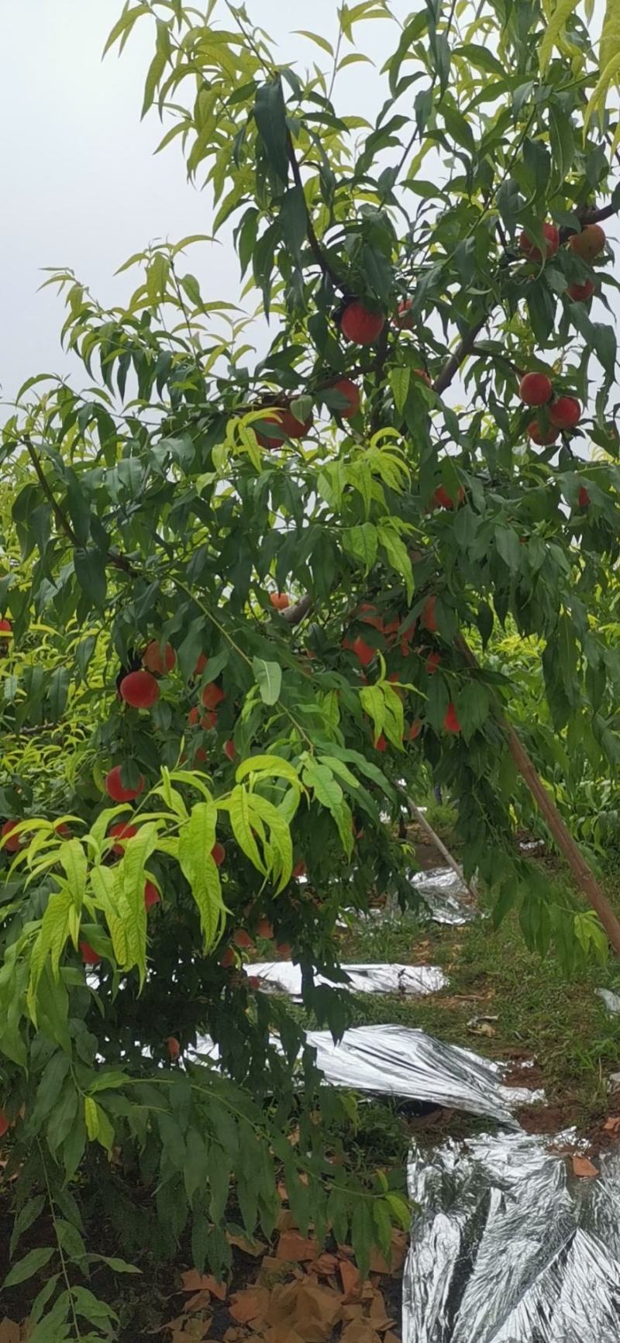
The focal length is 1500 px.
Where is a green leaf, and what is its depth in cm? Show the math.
Pixel: (203, 869)
Opposite edges: (194, 804), (209, 950)
Size in the image = √((209 - 194)² + (950 - 804)²) = 147 px
Actual size ≈ 14.7 cm
Distance from the camera = focal length · actual size / size in the image = 1500 · 14.7 / 147 = 150.0 cm
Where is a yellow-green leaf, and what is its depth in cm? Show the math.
Pixel: (245, 824)
Opposite edges: (236, 784), (260, 870)
Size in the image = √((260 - 236)² + (870 - 784)²) = 89 px
Actual size ≈ 9.1 cm
Distance from the camera = focal length · actual size / size in the image = 1500 · 9.1 / 89 = 153.4 cm
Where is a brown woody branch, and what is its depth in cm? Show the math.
Pixel: (63, 518)
Opposite edges: (22, 438), (135, 578)
Size in the image = √((135 - 22)² + (578 - 438)²) = 180 px
Actual size ≈ 26.0 cm
Distance from the camera = focal length · actual size / size in the image = 1500 · 26.0 / 180 = 216.7 cm
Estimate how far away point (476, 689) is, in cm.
226.4
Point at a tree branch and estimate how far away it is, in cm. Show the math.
Pixel: (310, 225)
Opposite edges: (289, 135), (335, 287)
Size in the image = √((335 - 289)² + (287 - 135)²) = 159 px
Actual size ≈ 23.5 cm
Distance from the camera = focal length · actual size / size in the image = 1500 · 23.5 / 159 = 221.7 cm
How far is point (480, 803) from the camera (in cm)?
256.6
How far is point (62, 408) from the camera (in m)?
2.27
